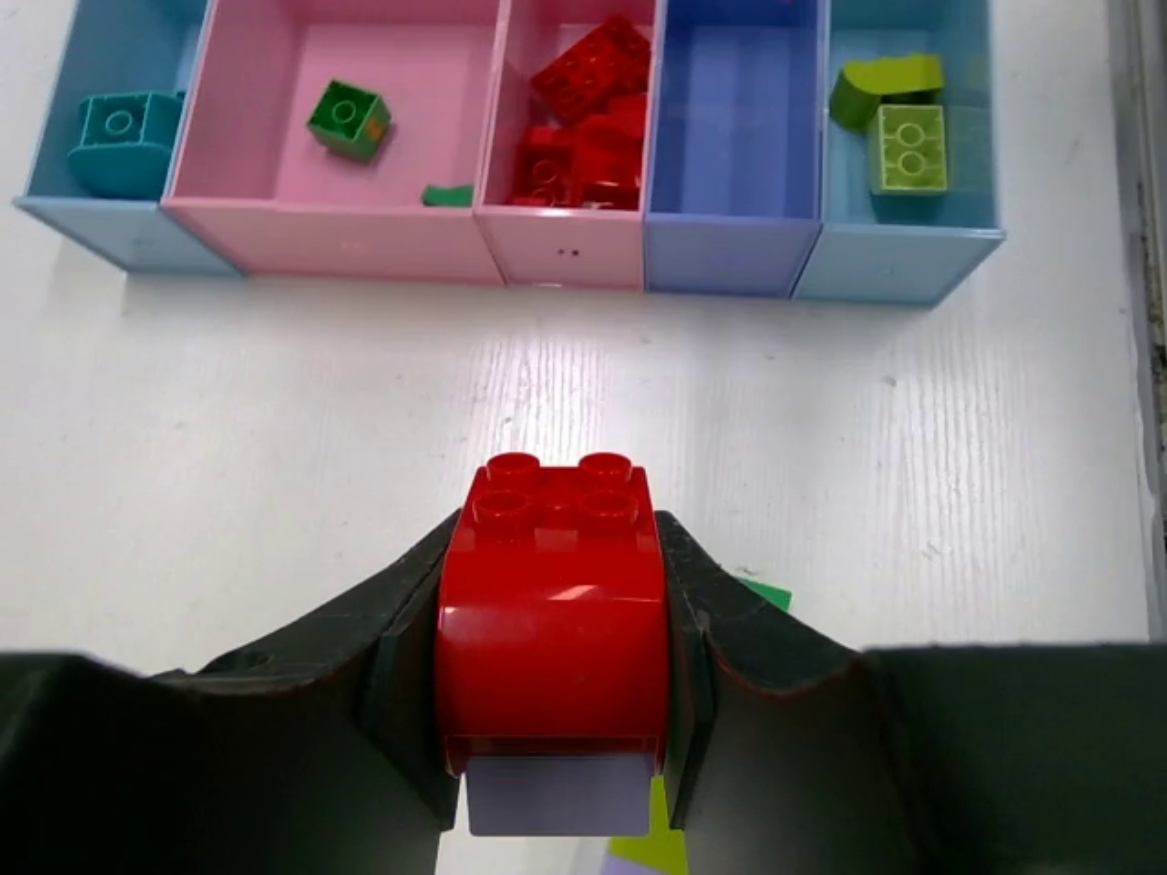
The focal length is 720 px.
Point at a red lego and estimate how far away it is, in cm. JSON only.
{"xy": [553, 606], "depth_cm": 10.0}
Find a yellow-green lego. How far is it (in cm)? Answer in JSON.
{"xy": [905, 137], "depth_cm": 35.9}
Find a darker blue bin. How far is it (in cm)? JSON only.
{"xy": [739, 90], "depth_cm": 39.4}
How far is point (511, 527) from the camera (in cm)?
11.3
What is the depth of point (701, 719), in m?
0.078
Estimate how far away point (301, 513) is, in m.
0.367
